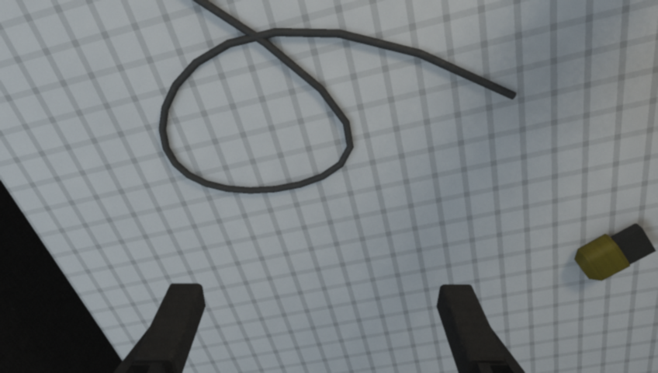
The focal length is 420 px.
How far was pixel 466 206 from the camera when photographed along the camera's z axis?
28.0 cm

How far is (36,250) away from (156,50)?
551mm

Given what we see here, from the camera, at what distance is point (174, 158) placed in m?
0.265

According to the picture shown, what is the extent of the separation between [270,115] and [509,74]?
0.141 metres

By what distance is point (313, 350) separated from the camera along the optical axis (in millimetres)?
345

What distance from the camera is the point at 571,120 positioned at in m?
0.252

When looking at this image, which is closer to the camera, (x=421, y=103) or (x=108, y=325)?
(x=421, y=103)

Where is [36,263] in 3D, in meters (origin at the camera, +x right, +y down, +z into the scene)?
(-0.438, 0.116, 0.628)

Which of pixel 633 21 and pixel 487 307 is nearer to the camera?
pixel 633 21

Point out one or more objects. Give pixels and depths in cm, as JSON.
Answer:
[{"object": "plug", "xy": [613, 252], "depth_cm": 27.7}]

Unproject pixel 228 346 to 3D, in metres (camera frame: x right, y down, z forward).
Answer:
(-0.083, 0.132, 0.345)

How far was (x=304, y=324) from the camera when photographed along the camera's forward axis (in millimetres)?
332

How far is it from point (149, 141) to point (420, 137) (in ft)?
0.556

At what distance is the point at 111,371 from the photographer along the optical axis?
0.732 m

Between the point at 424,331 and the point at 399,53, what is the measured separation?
21.6 cm

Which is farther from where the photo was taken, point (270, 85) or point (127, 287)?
point (127, 287)

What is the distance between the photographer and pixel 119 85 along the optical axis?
0.248 m

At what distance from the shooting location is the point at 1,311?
0.558 m
